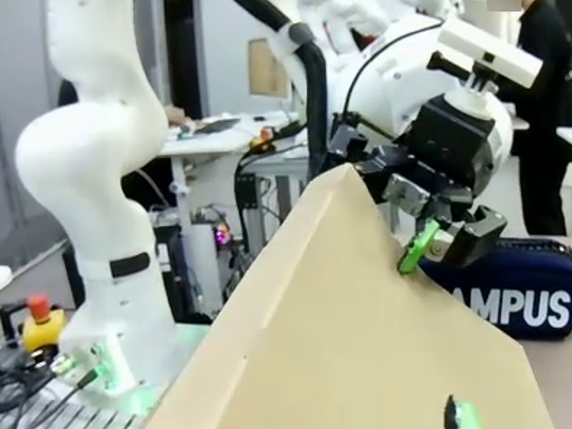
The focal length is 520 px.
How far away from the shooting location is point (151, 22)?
196.36 inches

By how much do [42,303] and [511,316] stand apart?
2.385 feet

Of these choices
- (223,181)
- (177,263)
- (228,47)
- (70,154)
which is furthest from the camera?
(228,47)

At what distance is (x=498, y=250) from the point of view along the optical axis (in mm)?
485

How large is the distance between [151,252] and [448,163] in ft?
1.424

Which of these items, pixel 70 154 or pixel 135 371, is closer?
pixel 70 154

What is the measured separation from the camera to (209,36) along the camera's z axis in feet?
18.537

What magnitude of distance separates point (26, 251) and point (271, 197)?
2.025 m

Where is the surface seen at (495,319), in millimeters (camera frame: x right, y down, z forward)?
(208, 103, 488)

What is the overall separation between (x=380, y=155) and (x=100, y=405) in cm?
53.1

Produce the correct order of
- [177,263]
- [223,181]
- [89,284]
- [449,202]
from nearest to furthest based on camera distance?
[449,202], [89,284], [177,263], [223,181]

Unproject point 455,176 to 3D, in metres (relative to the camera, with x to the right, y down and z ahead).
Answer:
(0.123, -0.030, 0.373)

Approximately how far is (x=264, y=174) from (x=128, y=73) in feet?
4.916

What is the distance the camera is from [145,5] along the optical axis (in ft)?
16.045

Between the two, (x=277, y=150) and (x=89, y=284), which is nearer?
(x=89, y=284)

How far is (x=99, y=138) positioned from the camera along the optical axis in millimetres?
571

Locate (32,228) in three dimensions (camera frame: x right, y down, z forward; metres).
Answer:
(-1.787, 0.055, 3.428)

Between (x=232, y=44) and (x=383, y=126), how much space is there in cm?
551.8

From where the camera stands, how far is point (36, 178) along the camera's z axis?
55.2cm

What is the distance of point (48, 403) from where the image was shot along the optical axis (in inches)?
26.39

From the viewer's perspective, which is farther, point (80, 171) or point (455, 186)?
point (80, 171)

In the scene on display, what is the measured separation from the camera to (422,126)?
374mm

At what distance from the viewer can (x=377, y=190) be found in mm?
364
